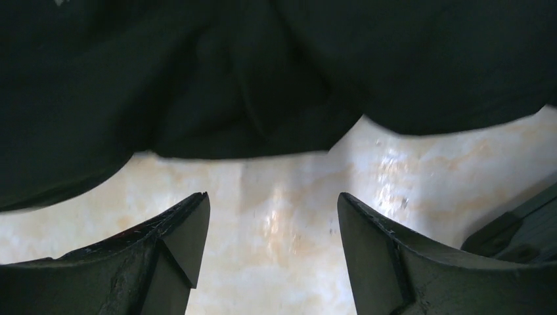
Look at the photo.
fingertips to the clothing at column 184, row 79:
11 centimetres.
